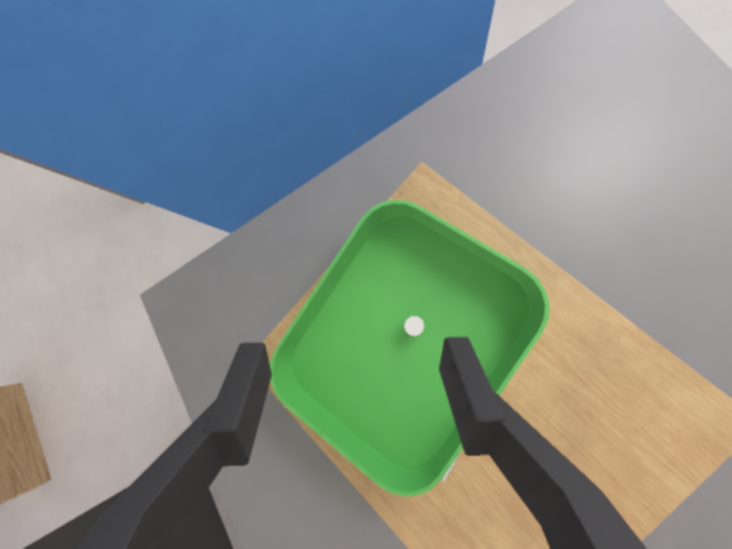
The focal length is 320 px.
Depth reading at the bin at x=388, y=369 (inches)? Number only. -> 16.4
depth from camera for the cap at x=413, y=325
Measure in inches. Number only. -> 15.5
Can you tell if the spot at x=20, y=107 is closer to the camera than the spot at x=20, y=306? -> Yes
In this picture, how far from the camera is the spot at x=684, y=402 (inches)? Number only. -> 13.8
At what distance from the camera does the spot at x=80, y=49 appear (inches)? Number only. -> 15.7
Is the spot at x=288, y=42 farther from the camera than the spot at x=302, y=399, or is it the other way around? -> spot at x=288, y=42
